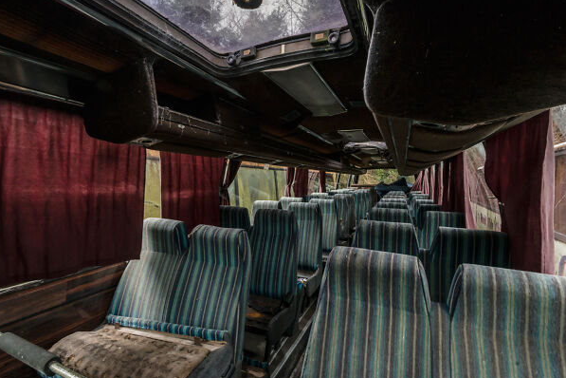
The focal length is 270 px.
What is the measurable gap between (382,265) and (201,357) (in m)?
1.29

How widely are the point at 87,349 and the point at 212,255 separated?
1042mm

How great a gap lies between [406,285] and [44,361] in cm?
154

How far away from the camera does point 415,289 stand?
53.0 inches

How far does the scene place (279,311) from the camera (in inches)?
115

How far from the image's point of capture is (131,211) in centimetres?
252

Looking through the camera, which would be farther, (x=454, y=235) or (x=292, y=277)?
(x=292, y=277)

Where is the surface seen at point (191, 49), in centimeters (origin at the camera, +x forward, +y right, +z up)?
(161, -56, 85)

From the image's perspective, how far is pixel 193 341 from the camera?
77.2 inches

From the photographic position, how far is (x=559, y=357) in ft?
3.65

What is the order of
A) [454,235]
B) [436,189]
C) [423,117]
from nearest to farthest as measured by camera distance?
[423,117] < [454,235] < [436,189]

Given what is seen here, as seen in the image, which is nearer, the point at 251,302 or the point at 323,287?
the point at 323,287

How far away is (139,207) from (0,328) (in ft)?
4.24

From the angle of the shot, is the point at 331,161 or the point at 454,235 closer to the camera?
the point at 454,235

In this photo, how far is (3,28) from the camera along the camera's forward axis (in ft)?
3.85

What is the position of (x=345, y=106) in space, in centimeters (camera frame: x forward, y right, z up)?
(282, 66, 87)

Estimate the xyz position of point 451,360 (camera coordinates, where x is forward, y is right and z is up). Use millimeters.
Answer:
(1220, 759, -770)

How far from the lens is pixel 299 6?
4.51 feet

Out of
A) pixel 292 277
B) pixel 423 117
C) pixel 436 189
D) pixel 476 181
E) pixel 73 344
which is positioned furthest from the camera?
pixel 436 189

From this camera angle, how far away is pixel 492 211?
475 centimetres

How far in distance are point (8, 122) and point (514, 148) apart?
3432mm

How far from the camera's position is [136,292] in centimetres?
243

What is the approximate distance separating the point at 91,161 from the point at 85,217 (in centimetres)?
46
